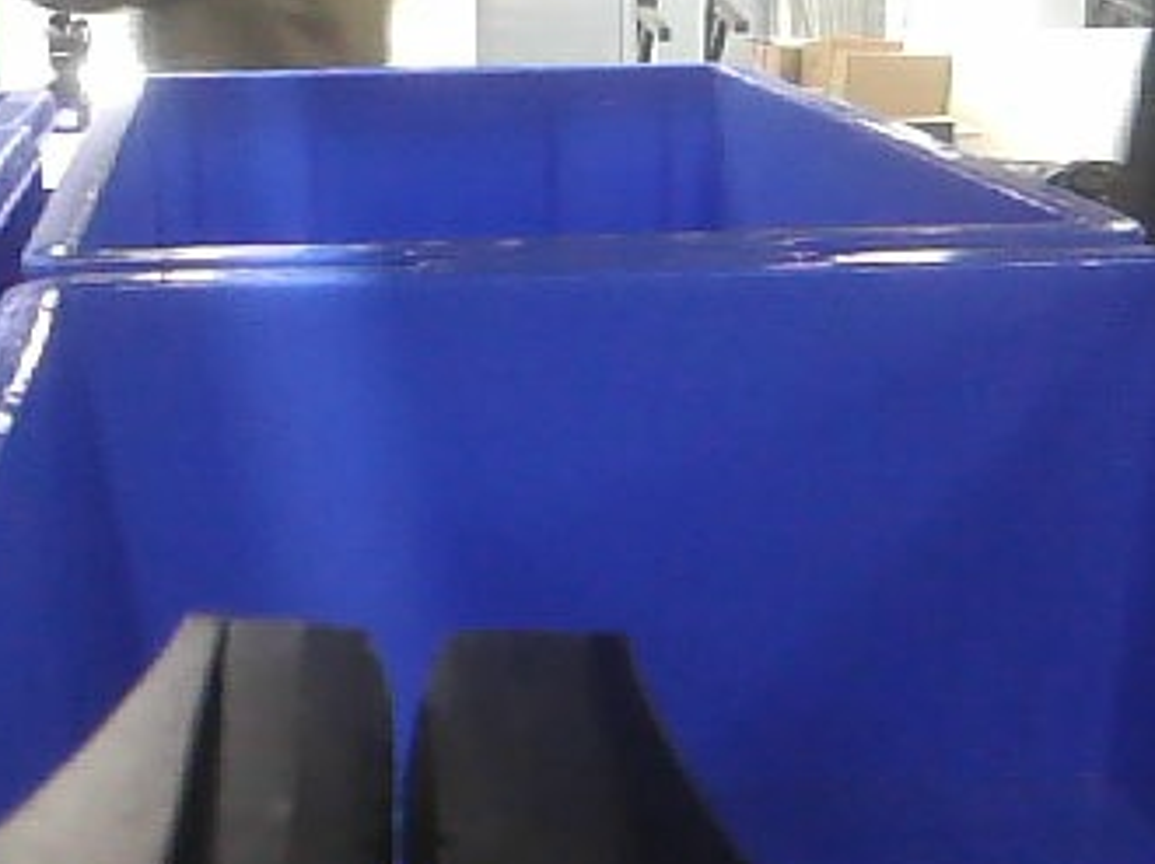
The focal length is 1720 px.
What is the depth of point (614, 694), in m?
0.107
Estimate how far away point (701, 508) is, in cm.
52.3
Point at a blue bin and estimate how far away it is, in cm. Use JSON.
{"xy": [677, 148], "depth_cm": 98.9}
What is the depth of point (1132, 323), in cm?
50.8
